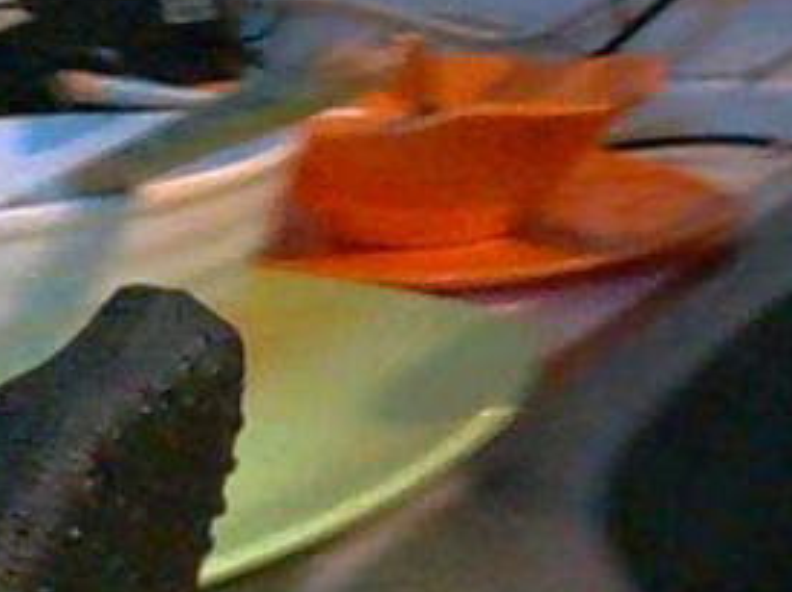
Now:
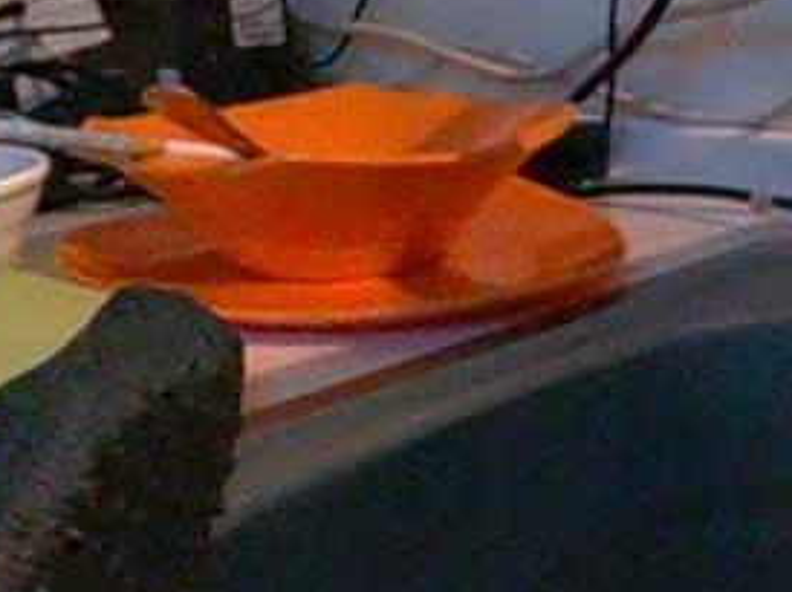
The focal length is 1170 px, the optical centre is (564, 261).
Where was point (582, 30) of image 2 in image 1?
out of view
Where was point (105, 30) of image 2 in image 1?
[17, 10]
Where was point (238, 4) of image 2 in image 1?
out of view
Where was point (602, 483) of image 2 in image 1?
[780, 417]
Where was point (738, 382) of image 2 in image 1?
out of view
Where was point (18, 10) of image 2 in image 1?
out of view
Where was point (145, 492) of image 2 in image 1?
on the gripper
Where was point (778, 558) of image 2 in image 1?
out of view
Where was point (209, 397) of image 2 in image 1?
on the gripper
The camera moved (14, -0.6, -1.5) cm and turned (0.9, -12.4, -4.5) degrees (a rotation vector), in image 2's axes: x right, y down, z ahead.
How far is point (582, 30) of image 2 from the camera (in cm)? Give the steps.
Same point in image 1: out of view, so can't triangulate
Depth ≈ 61.4 cm
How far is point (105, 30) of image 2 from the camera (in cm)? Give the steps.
Same point in image 1: (17, 10)
Lens distortion: small
With the camera's turn undone = (17, 10) rotated by (-0.9, 12.4, 4.5) degrees = (321, 16)
Disparity in x = 321 − 105 = 216 px
Pixels from centre = 321 − 564 = -243 px
Depth = (focal length × move right − pixels from centre × move ahead) ÷ disparity = (1170 × 14 − (-243) × (-1.5)) ÷ 216 = (16380 − 364.5) ÷ 216 = 16015.5 ÷ 216 = 74.1 cm
